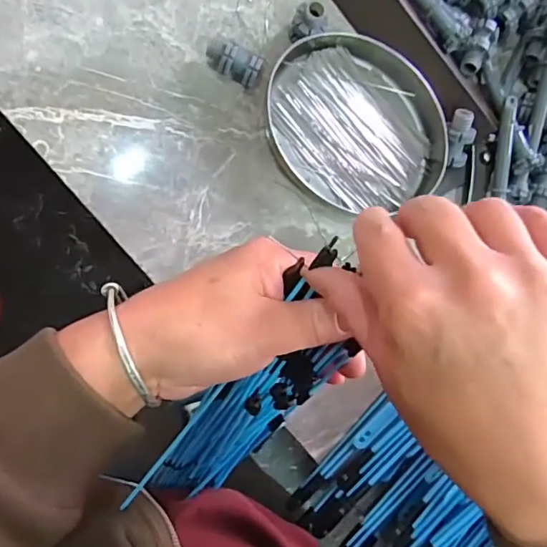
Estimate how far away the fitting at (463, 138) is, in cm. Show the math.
Opposite edges: (462, 108), (461, 167)
Real size ≈ 4.3 cm
Apparent size = √((462 − 461)² + (167 − 108)²) = 59 px
Focal length ≈ 540 px
Depth = focal length × real size / apparent size = 540 × 4.3 / 59 = 39.4 cm
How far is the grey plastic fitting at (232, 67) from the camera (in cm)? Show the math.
Opposite edges: (207, 47), (260, 76)
Real size ≈ 4.1 cm
Apparent size = √((260 − 207)² + (76 − 47)²) = 60 px
Depth = focal length × real size / apparent size = 540 × 4.1 / 60 = 36.9 cm
